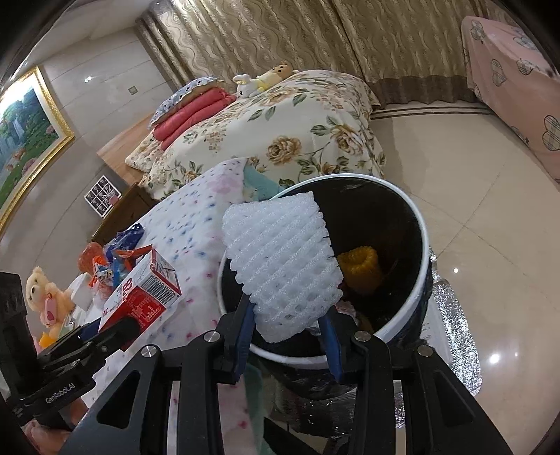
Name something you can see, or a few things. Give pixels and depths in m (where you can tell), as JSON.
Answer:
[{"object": "white foam fruit net", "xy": [284, 259]}, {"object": "black liner", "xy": [402, 248], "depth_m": 0.194}, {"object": "yellow corn cob", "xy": [361, 270], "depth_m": 0.270}, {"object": "teddy bear", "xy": [46, 298]}]

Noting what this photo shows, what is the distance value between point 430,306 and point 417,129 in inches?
48.55

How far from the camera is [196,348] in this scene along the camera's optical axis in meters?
0.070

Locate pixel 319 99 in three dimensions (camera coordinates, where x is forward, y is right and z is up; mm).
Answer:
(664, 128, 516)

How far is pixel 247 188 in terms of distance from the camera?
15.11 inches

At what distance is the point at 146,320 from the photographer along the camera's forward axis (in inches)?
5.45

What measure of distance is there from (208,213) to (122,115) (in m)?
2.071

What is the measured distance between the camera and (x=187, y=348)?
6.9cm

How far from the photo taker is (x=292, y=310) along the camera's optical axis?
91mm

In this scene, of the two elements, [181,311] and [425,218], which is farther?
[425,218]

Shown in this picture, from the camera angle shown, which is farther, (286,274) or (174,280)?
(174,280)

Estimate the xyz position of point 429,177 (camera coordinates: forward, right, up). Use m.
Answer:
(0.765, 0.635, 0.277)

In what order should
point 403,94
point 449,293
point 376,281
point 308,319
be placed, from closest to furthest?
point 308,319 < point 376,281 < point 449,293 < point 403,94

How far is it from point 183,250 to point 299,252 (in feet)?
0.655

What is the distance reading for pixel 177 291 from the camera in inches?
6.10

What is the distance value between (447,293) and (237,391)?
38.1 centimetres

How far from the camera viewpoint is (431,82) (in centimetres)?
107.3

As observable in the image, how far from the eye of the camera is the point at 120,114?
4.234 ft
